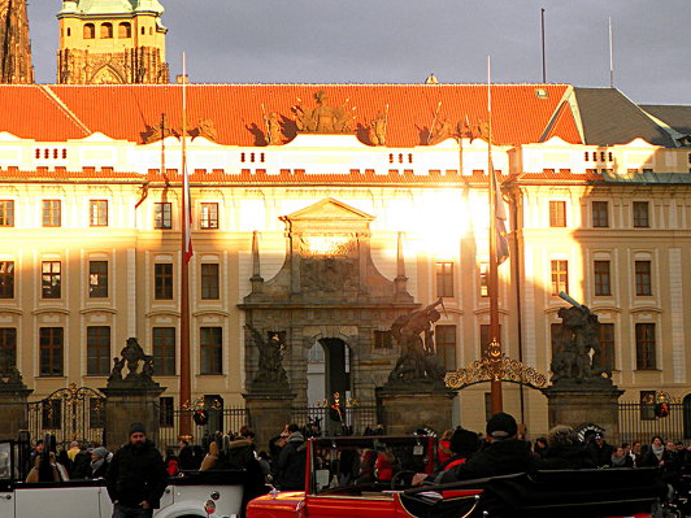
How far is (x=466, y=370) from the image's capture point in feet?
153

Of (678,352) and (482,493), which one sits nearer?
(482,493)

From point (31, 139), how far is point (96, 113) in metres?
6.49

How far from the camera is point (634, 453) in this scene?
99.4 ft

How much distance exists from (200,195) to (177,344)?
616cm

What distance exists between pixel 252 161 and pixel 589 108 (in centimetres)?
1662

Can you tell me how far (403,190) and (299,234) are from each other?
4.75 metres

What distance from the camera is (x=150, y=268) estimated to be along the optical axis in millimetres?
64523

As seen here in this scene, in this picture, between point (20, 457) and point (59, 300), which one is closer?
point (20, 457)

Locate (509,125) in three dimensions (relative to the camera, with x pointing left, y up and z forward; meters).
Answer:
(-7.29, 5.95, 71.84)

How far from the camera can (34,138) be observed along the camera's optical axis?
213 ft

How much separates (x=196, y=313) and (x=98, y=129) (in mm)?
10632

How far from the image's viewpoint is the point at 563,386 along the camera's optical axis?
126ft

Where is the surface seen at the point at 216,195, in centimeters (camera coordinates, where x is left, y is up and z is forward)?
(526, 259, 6528)

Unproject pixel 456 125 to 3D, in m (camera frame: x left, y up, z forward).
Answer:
(-4.84, 5.85, 70.47)

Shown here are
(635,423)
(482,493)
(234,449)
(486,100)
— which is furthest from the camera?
(486,100)

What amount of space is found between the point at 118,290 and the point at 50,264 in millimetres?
2958

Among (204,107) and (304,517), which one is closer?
(304,517)

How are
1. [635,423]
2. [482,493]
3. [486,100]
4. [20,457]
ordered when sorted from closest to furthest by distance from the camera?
[482,493], [20,457], [635,423], [486,100]

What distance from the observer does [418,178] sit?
66.2 m

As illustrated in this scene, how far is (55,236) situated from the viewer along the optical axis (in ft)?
210

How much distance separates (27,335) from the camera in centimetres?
6359

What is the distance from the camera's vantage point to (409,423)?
39.5 metres
